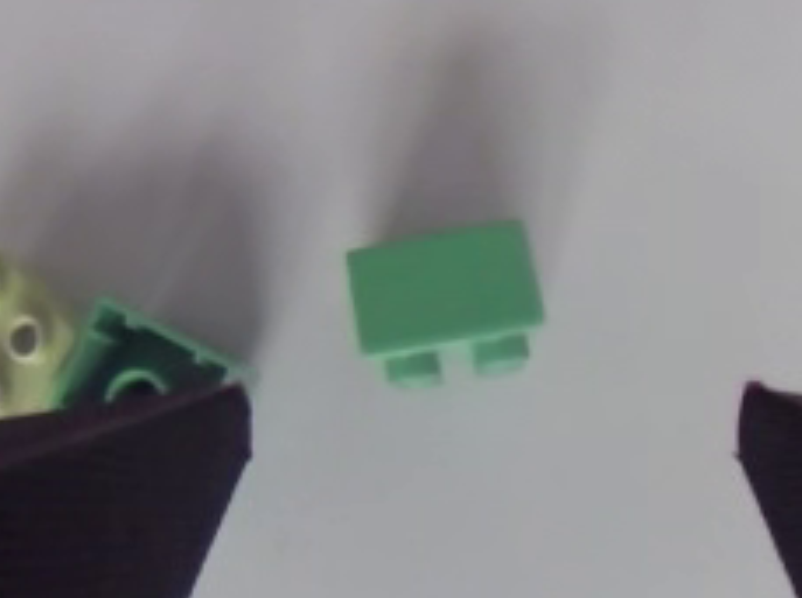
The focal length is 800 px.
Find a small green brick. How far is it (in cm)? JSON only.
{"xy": [450, 295], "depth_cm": 13.3}
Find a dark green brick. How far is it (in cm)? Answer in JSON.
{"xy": [141, 354], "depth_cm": 13.9}
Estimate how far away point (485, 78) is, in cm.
18.0
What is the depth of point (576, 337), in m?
0.163
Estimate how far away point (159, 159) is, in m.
0.170
